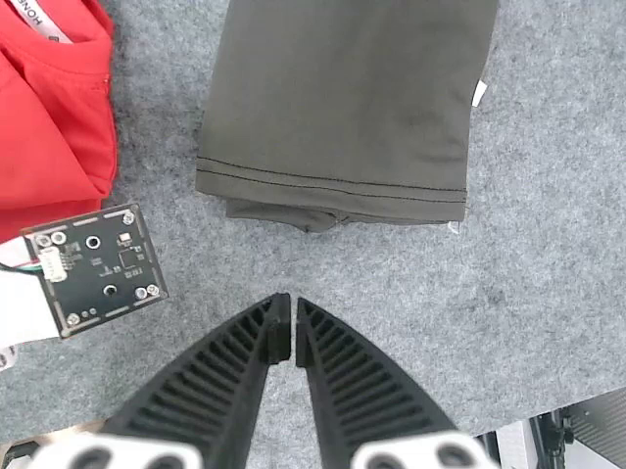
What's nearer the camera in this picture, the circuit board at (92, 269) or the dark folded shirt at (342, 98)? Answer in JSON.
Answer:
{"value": "circuit board"}
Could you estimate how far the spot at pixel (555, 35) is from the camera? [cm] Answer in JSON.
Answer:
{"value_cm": 29.5}
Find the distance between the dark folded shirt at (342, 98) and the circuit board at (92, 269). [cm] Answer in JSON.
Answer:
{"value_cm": 16.3}
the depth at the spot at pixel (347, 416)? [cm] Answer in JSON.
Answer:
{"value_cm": 8.6}
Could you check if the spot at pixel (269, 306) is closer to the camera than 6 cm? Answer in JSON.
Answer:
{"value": false}
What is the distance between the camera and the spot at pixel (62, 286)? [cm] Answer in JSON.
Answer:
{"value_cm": 15.0}
